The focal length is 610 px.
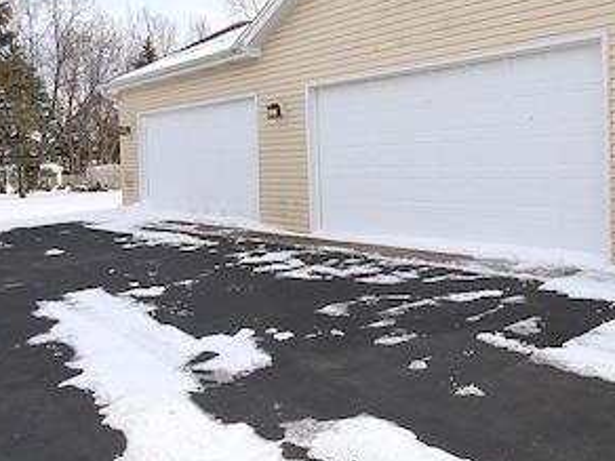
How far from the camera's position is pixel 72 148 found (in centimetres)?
3549

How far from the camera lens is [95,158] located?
37291mm

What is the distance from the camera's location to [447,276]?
5.91 metres

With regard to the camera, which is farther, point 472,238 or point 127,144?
point 127,144

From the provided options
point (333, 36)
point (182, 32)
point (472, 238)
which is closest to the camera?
point (472, 238)

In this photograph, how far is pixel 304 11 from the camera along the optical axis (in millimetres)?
8947

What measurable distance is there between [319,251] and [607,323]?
4.09 m

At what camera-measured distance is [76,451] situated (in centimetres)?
282

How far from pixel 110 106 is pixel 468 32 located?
32395mm

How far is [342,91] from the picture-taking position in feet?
28.3

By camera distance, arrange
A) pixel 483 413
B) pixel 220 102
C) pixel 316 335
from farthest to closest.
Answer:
pixel 220 102
pixel 316 335
pixel 483 413

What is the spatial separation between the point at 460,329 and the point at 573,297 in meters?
1.28

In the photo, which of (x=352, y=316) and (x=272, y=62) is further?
(x=272, y=62)

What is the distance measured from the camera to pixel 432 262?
263 inches

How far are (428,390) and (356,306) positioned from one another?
1811 millimetres

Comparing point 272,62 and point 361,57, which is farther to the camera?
point 272,62

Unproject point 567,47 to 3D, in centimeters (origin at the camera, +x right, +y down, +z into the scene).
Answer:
(269, -189, 603)

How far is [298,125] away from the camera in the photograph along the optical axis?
30.3 ft

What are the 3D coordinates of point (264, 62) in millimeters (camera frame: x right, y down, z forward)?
(-673, -2739, 9789)

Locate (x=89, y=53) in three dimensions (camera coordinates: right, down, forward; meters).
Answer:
(-11.96, -9.87, 34.18)

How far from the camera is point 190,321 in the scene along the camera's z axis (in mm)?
4807

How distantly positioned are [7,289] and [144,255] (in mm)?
1906

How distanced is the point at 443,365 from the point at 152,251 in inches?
222
